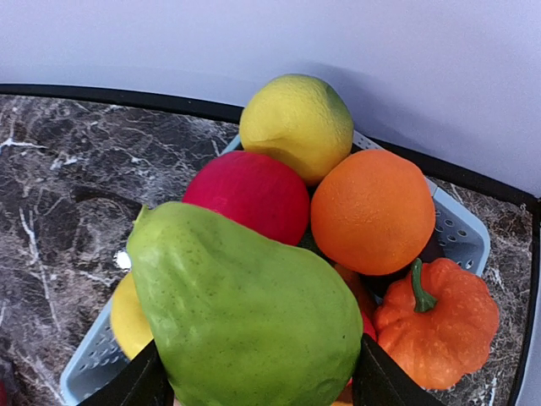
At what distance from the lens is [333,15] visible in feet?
0.604

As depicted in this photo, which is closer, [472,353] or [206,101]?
[472,353]

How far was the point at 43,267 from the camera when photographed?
26.2 cm

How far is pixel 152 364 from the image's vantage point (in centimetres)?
7.2

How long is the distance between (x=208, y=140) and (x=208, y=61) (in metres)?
0.085

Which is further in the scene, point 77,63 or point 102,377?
point 77,63

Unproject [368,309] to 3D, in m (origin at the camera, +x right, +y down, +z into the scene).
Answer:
(0.067, 0.067, 0.167)

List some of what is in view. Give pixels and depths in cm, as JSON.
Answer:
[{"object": "small orange toy pumpkin", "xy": [439, 325], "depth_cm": 12.4}, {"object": "yellow toy lemon", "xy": [296, 123], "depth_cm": 15.6}, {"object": "red round toy fruit", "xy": [249, 194], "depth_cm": 14.6}, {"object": "round orange toy fruit", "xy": [372, 212], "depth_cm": 13.4}]

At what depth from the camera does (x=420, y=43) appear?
17.9cm

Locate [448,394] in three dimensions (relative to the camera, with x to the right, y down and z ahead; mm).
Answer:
(190, 195, 209)

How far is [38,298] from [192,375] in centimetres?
30.7

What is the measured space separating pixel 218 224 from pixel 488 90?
0.260 meters

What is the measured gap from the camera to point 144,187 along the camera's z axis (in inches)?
11.28

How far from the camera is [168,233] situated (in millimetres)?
68

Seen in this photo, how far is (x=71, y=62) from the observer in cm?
30.6

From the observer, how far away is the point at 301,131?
15.7 cm

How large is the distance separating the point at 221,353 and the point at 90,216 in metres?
0.279

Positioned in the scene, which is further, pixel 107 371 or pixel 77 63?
pixel 77 63
